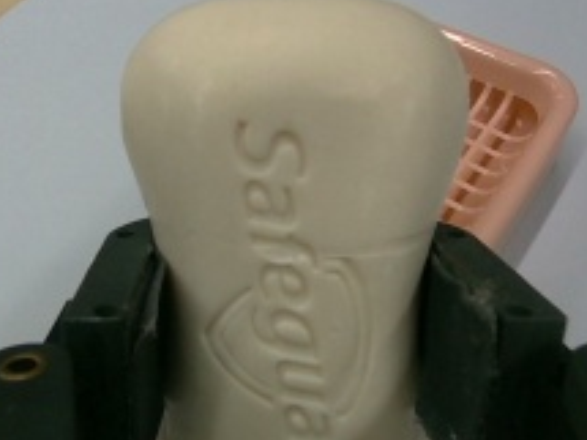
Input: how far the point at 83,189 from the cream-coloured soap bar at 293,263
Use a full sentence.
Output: The straight-line distance between the point at 83,189 and the cream-coloured soap bar at 293,263 is 7.9 inches.
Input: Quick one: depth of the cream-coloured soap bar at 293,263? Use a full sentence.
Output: Seen from the camera, the cream-coloured soap bar at 293,263 lies at a depth of 3.2 inches.
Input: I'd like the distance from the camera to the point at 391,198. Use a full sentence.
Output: The image puts the point at 391,198 at a depth of 3.2 inches.
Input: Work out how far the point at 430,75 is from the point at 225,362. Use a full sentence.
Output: The distance of the point at 430,75 from the point at 225,362 is about 1.9 inches.
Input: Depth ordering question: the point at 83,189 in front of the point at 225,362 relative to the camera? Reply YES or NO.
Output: NO
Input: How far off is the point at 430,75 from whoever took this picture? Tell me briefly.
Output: The depth of the point at 430,75 is 3.1 inches.
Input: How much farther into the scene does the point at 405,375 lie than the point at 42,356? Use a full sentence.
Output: Depth-wise, the point at 405,375 exceeds the point at 42,356 by 0.8 inches.
